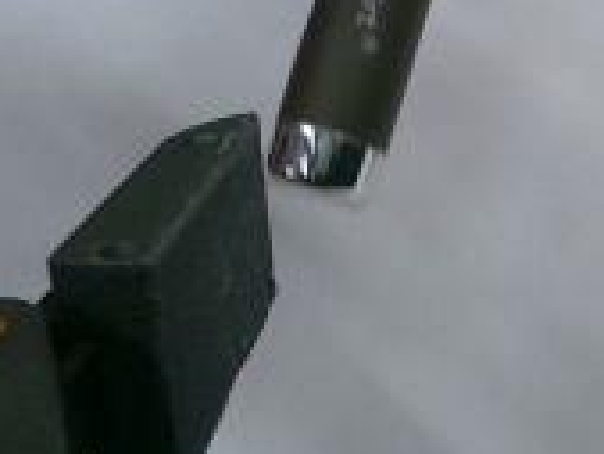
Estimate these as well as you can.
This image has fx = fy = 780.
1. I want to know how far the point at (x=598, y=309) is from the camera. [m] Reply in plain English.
About 0.190 meters from the camera.
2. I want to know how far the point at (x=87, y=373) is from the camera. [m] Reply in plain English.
About 0.077 meters from the camera.
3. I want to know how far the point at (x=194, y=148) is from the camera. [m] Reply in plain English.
About 0.097 meters from the camera.
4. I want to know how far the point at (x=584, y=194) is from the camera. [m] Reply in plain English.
About 0.214 meters from the camera.
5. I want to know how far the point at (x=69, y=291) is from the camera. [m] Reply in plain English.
About 0.076 meters from the camera.
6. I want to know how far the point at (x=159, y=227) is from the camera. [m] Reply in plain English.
About 0.079 meters from the camera.
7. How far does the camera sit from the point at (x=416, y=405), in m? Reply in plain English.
Roughly 0.182 meters.
